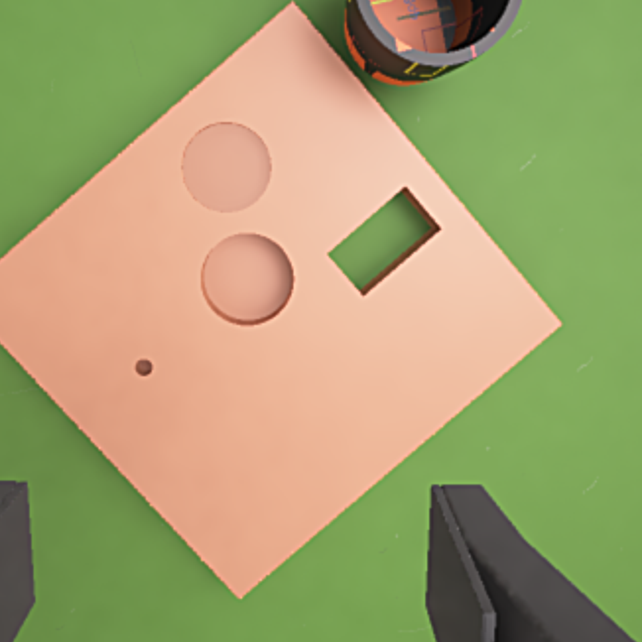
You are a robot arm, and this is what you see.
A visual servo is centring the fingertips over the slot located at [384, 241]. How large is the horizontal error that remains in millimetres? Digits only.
73
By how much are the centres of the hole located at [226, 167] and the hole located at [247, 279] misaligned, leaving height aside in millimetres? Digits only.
49
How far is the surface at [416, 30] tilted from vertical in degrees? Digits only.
90
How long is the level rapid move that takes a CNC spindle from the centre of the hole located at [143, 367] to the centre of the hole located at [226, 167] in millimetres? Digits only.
94
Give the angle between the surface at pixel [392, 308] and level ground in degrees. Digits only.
0
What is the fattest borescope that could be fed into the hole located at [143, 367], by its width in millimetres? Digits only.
8
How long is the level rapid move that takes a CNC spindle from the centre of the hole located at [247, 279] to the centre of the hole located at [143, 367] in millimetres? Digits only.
59
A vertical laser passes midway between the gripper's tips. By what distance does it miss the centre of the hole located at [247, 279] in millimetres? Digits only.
27
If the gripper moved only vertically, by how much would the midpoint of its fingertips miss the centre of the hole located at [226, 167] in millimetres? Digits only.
76
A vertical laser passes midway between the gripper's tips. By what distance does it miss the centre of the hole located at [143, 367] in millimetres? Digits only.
47
